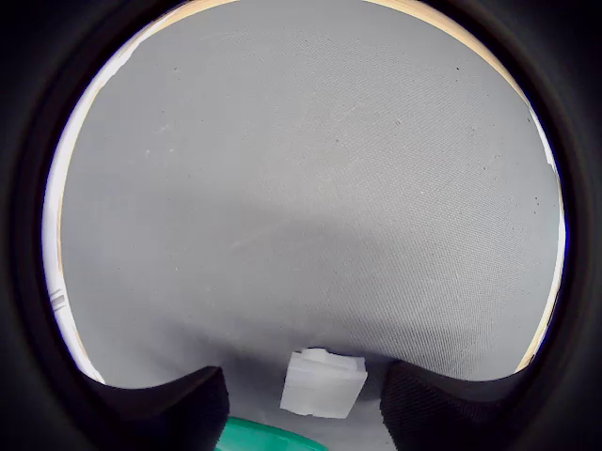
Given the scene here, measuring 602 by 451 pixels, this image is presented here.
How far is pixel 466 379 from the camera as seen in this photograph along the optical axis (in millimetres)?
72

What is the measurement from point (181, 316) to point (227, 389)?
0.118 ft

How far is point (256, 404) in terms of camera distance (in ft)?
0.272

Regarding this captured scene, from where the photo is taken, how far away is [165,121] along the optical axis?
0.079m

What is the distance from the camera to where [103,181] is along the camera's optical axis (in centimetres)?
8.5

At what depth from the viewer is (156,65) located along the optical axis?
7.8cm

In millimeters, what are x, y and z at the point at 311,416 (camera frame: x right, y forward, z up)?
(3, 81, -76)

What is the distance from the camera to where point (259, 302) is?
3.10 inches

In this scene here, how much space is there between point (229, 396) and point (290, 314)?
0.052 meters

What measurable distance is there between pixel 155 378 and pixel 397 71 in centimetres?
17.5

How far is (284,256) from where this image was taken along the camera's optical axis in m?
0.077

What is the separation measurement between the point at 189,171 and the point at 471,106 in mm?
108

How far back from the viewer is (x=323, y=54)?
71mm

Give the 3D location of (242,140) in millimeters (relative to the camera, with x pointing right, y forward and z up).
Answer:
(-19, 76, 29)

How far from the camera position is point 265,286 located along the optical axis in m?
0.078

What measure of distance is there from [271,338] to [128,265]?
0.067 meters

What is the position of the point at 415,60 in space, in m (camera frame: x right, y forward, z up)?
(0.043, 0.066, 0.067)

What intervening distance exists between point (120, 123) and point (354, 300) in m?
0.131
